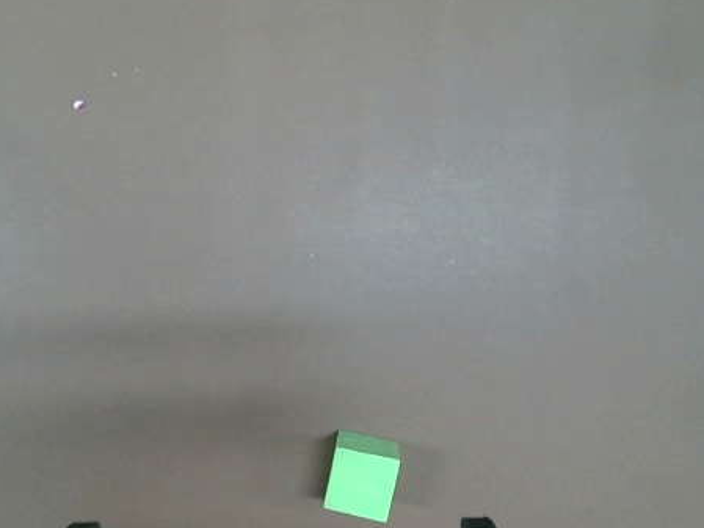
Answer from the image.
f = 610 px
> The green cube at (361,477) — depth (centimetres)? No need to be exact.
54 cm
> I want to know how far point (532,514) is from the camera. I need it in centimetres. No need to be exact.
60 cm
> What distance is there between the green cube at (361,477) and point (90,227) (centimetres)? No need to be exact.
35 cm
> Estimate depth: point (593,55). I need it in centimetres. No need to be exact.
60 cm
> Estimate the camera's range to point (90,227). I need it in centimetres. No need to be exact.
59 cm
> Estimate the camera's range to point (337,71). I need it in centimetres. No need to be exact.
60 cm
